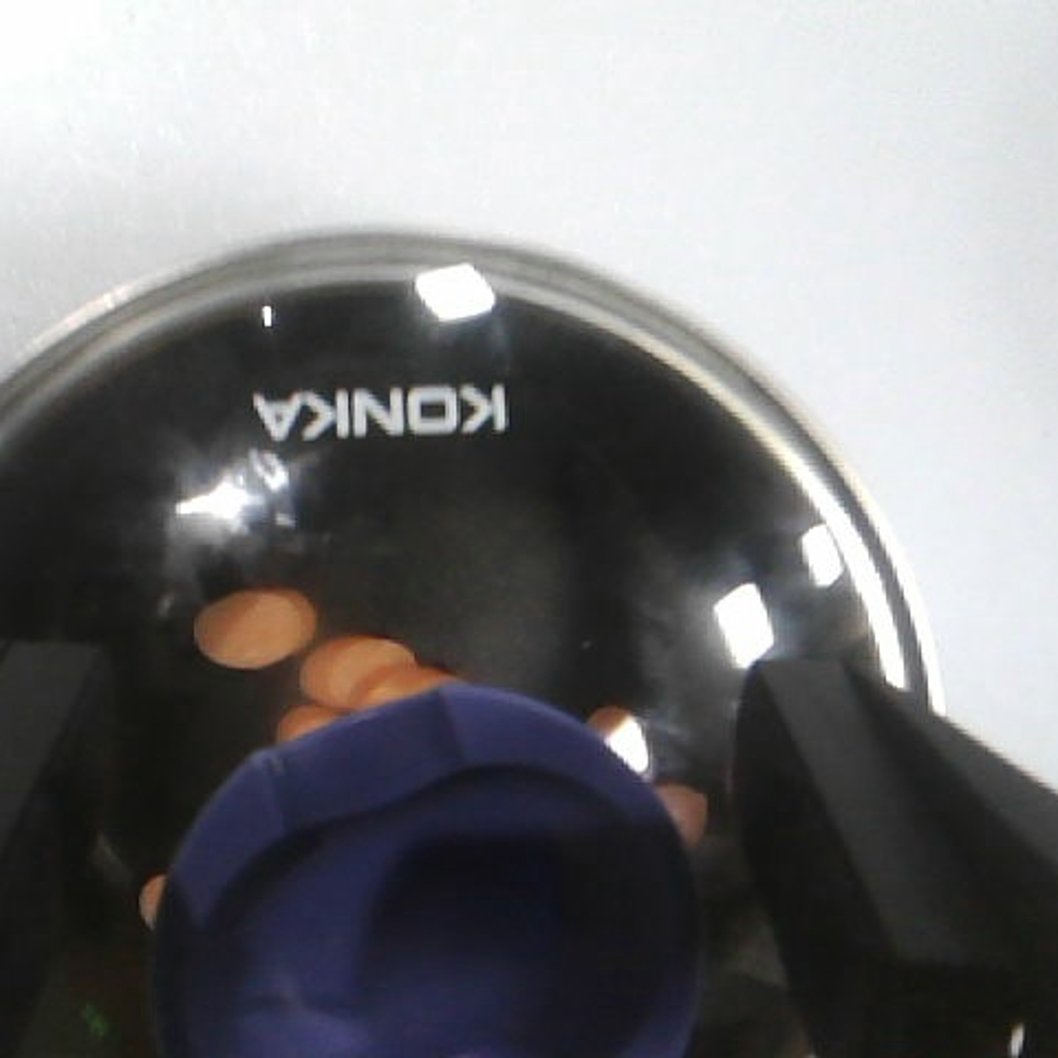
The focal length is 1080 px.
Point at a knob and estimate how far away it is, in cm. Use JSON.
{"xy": [433, 880], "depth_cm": 8.9}
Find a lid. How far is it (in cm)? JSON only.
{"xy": [378, 483], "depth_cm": 23.4}
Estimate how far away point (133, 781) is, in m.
0.23
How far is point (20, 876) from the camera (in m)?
0.08
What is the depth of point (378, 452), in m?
0.23
